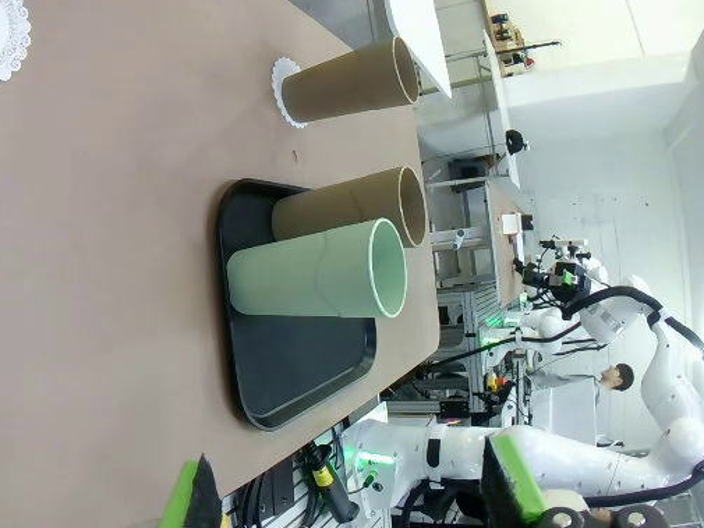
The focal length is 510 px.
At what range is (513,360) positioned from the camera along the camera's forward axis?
2.813 m

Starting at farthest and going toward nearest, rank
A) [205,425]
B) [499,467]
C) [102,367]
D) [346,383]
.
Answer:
[346,383]
[205,425]
[102,367]
[499,467]

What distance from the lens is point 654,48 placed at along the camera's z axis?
394.0cm

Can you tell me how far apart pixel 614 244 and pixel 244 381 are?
17.508ft

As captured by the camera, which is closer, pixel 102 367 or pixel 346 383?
pixel 102 367

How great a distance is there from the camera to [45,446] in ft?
0.923

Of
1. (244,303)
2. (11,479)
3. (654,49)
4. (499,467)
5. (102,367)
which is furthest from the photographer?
(654,49)

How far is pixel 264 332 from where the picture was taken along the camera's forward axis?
0.526m

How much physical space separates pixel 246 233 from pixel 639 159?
534.8cm

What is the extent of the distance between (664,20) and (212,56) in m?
5.111

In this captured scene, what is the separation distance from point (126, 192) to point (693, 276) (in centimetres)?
517.4

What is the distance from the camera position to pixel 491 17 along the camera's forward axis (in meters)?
4.260

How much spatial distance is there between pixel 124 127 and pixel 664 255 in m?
5.491

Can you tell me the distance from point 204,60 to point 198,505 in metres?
0.467

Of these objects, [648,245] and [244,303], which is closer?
[244,303]

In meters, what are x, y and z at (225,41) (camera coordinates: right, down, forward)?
(-0.139, -0.247, 0.509)

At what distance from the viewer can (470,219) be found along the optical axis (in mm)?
4900

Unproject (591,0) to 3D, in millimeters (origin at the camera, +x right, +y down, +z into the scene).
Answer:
(2392, -2603, 4142)

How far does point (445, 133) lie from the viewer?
169.90 inches

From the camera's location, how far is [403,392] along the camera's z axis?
9.366ft

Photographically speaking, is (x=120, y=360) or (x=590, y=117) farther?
(x=590, y=117)

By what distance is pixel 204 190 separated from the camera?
18.28 inches

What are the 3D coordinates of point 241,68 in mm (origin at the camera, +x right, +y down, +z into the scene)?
(-123, -221, 533)
